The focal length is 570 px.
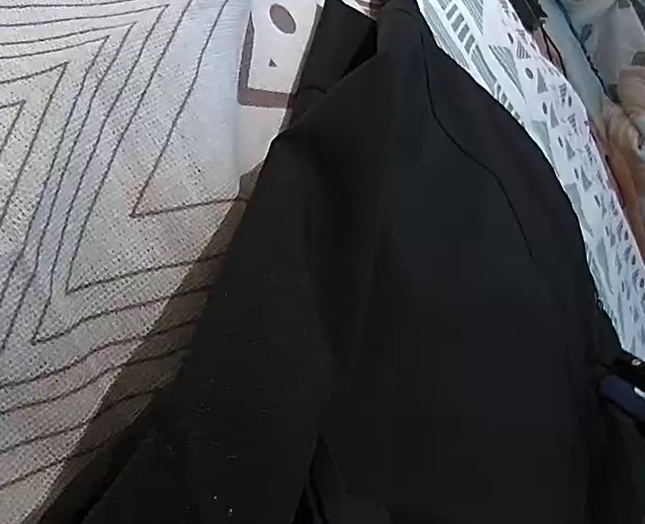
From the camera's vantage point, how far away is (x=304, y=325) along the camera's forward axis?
0.361ft

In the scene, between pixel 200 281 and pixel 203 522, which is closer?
pixel 203 522

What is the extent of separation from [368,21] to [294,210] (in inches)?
6.11

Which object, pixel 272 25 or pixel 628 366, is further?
pixel 628 366

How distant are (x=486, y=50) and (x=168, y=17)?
41.2cm

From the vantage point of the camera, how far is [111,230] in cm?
10.4

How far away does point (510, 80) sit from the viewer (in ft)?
1.652

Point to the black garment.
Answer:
(397,263)

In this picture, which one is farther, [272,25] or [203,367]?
[272,25]

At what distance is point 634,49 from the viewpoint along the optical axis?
1377mm

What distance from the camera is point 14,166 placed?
0.085m

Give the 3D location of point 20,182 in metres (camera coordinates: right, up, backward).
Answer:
(-0.051, 0.014, -0.086)

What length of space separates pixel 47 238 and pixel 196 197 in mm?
40

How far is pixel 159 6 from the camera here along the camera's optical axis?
132mm

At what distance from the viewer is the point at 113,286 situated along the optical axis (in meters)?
0.103

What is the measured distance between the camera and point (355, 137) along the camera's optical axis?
15.1cm

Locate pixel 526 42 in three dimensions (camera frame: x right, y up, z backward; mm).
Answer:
(265, 273, -641)

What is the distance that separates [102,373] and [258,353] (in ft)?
0.098
